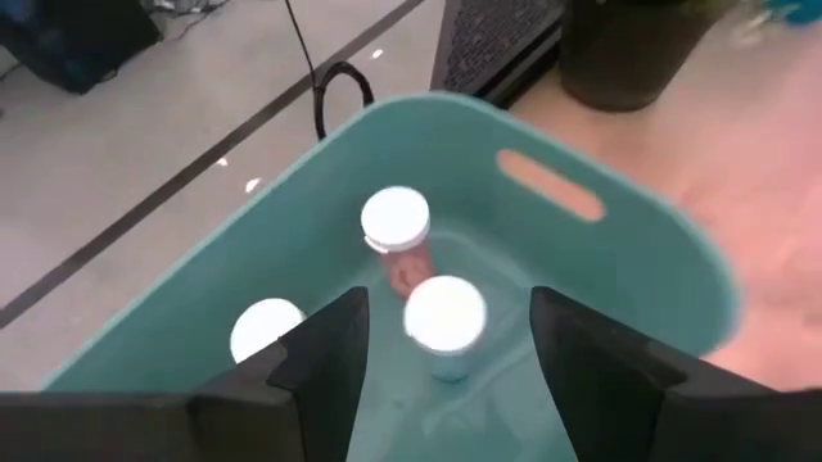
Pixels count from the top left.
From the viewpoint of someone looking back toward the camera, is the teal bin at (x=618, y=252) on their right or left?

Left.

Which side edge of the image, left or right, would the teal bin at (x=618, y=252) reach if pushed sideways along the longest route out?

Left.

